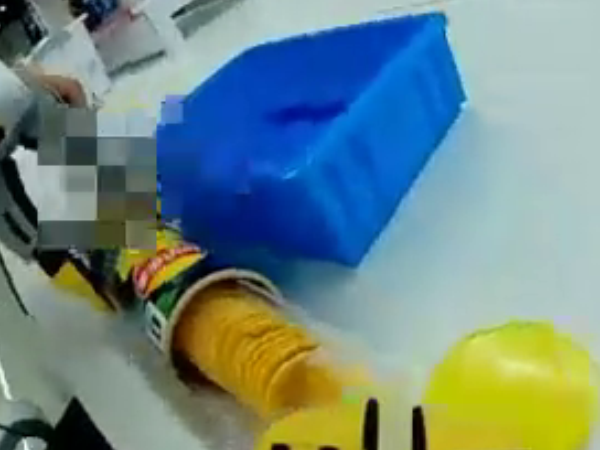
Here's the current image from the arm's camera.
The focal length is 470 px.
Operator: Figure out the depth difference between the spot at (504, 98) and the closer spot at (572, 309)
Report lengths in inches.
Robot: 5.1 inches
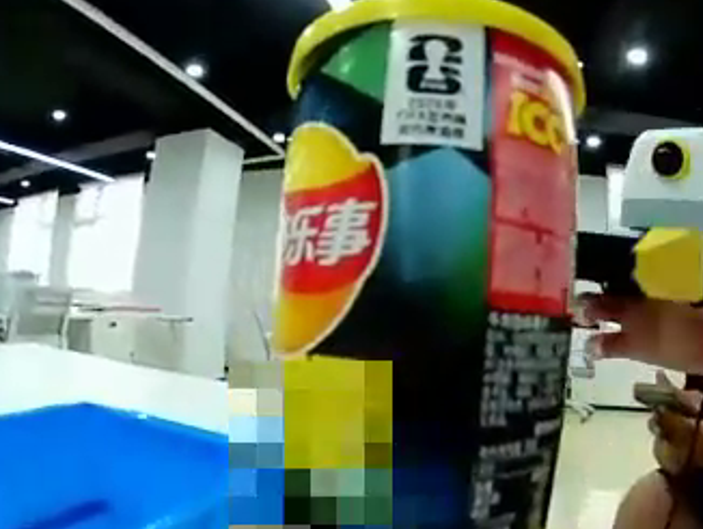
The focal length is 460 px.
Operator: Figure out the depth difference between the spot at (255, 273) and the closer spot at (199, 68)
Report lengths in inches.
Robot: 67.1 inches
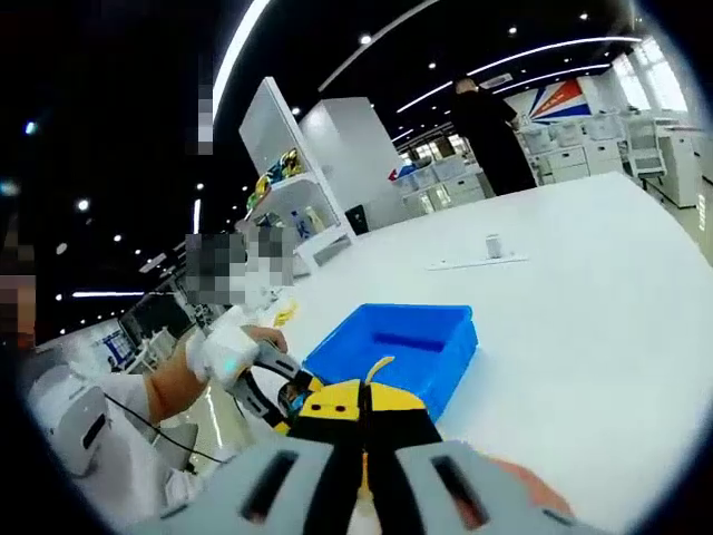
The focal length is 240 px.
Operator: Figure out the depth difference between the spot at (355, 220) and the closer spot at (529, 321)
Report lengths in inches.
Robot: 103.1 inches
